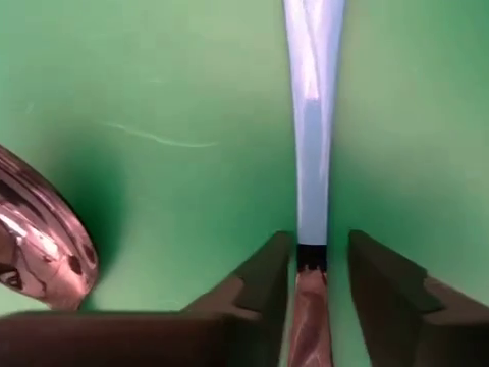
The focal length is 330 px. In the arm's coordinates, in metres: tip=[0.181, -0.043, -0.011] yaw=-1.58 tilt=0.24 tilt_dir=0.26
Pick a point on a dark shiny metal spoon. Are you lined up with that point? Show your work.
Dark shiny metal spoon: pixel (24, 239)
Spot straight below the gripper: (319, 241)
Error right in the picture ≈ -0.085 m
Error up in the picture ≈ 0.005 m
Picture right, in the arm's axes = (cos(yaw), sin(yaw)) = (cos(-1.58), sin(-1.58)) = (-0.009, -1.000)
Picture up, in the arm's axes = (-sin(yaw), cos(yaw)) = (1.000, -0.009)
Move = error right * picture right + error up * picture up = -0.085 * (-0.009, -1.000) + 0.005 * (1.000, -0.009) = (0.006, 0.085) m
Goal = tip + move = (0.181, -0.043) + (0.006, 0.085) = (0.187, 0.042) m
Length of the move = sqrt(0.006^2 + 0.085^2) = 0.085 m
Lined up (within 0.02 m)? 0.085 >= 0.02, so no
